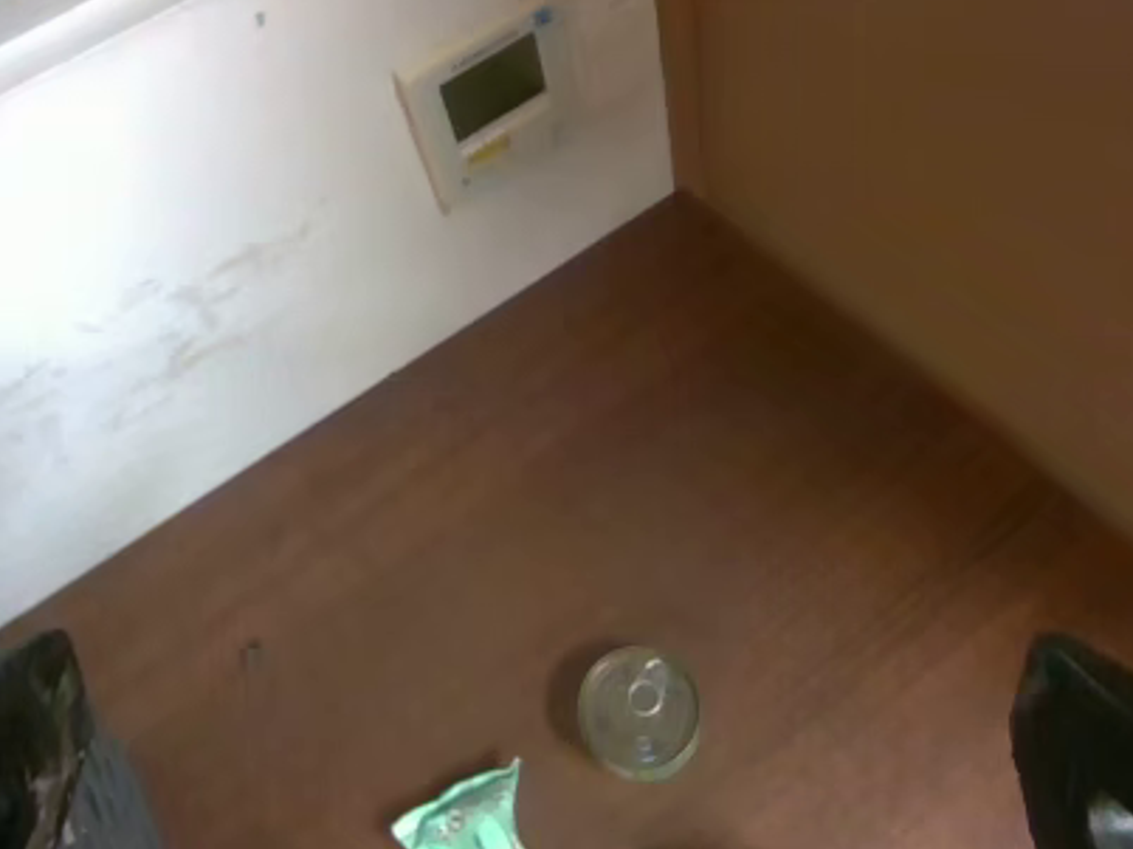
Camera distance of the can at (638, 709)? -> 22.1 in
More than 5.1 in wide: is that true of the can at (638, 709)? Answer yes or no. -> no
